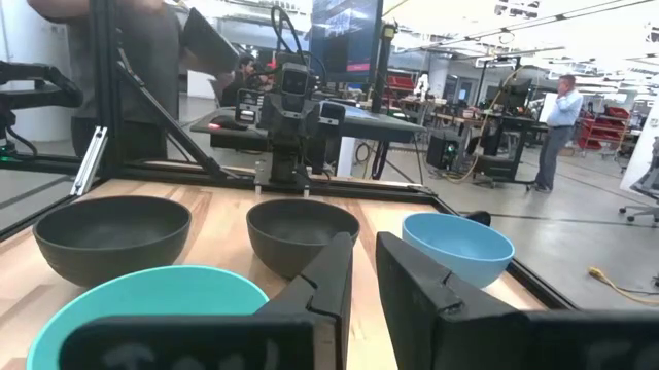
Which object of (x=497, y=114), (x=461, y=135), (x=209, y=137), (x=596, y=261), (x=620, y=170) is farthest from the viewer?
(x=620, y=170)

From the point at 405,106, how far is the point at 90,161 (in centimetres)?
479.1

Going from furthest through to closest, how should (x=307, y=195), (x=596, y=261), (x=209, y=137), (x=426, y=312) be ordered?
(x=596, y=261), (x=209, y=137), (x=307, y=195), (x=426, y=312)

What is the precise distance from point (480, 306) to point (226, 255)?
1.490 ft

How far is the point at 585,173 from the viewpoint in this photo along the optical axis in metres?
5.27

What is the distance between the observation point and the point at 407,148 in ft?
17.77

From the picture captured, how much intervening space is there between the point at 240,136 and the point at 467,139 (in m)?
4.35

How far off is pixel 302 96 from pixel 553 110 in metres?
4.47

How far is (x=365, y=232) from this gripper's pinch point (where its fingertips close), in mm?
509

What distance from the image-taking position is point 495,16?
4579mm

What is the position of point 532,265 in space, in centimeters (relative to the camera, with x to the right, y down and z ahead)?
(147.5, 57.9, 242.6)

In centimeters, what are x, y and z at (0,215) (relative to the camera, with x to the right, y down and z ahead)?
(-48.8, 4.2, 49.0)

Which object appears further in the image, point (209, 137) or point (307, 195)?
point (209, 137)

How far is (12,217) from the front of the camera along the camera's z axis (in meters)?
0.49

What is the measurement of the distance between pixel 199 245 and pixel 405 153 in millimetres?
5048

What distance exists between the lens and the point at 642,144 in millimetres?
4340

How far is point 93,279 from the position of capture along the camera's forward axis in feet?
1.06

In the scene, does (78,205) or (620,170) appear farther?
(620,170)

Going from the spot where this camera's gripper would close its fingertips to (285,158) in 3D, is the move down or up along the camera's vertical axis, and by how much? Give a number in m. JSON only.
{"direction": "up", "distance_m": 0.080}

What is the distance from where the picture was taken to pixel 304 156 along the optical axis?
76.6cm

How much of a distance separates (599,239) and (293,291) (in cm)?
394.9

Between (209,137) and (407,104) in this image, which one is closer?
(209,137)

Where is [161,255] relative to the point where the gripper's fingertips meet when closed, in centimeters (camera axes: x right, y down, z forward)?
(-18.9, 5.4, 24.2)

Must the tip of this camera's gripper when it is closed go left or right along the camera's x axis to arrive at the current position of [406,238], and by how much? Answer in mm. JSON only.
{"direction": "right", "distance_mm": 90}

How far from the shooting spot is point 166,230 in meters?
0.43

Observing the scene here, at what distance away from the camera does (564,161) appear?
565.1cm

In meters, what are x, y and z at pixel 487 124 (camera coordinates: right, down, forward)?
(2.085, -0.823, 4.438)
